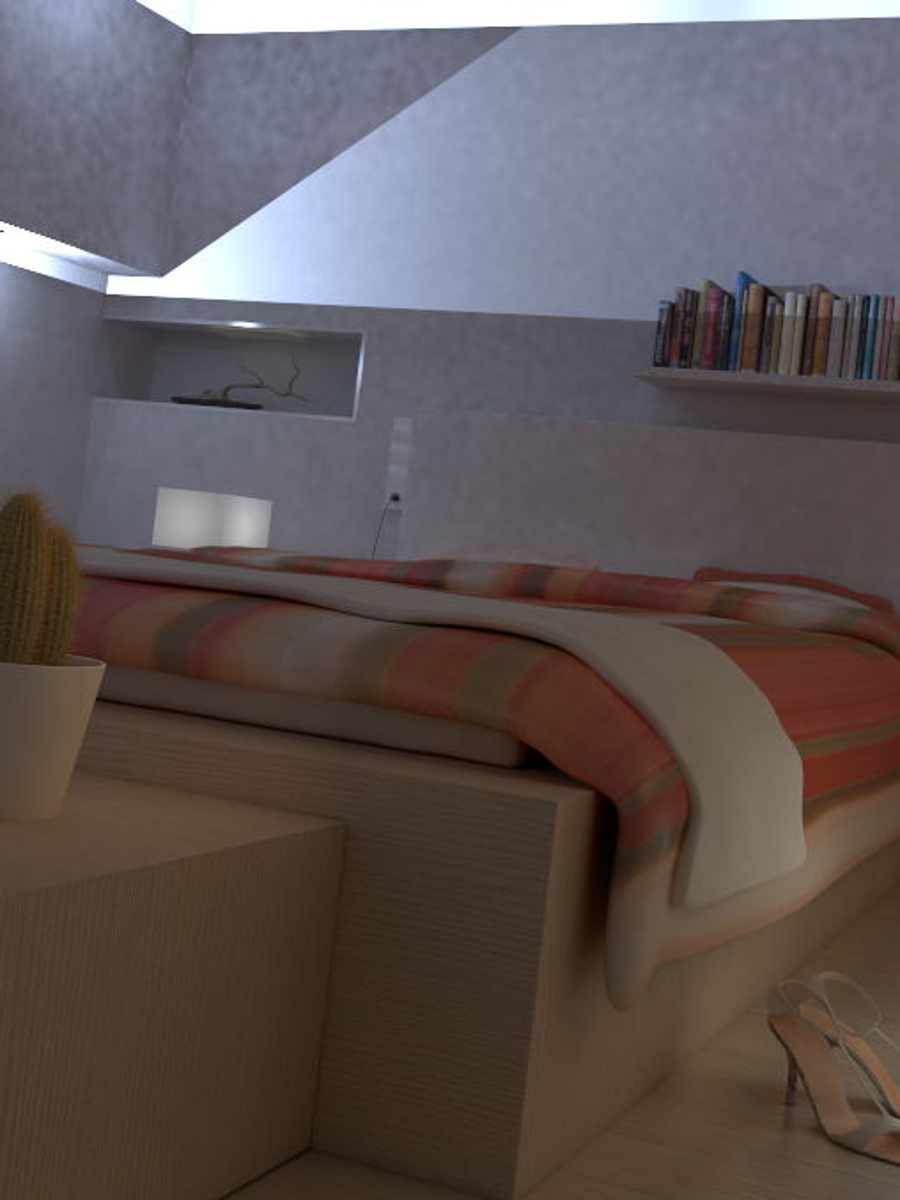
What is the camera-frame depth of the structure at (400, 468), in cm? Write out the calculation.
Opposite edges: (404, 416), (393, 508)
Actual size across the view ≈ 28.9 cm
Size in pixels = √((404 - 393)² + (508 - 416)²) = 93 px
Focal length ≈ 1570 px
Distance = focal length × actual size / size in pixels = 1570 × 28.9 / 93 = 487.9 cm
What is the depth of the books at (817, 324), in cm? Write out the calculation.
Opposite edges: (826, 287), (817, 375)
Actual size across the view ≈ 24.2 cm
Size in pixels = √((826 - 817)² + (375 - 287)²) = 88 px
Distance = focal length × actual size / size in pixels = 1570 × 24.2 / 88 = 431.8 cm
